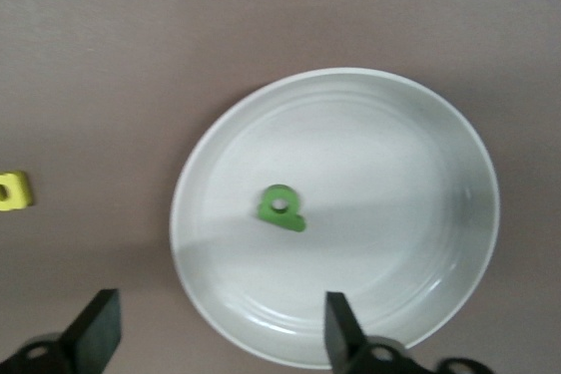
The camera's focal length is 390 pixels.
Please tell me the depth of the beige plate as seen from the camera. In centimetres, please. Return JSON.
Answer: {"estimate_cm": 22.6}
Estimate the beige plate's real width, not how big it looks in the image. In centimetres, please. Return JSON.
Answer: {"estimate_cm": 19.7}
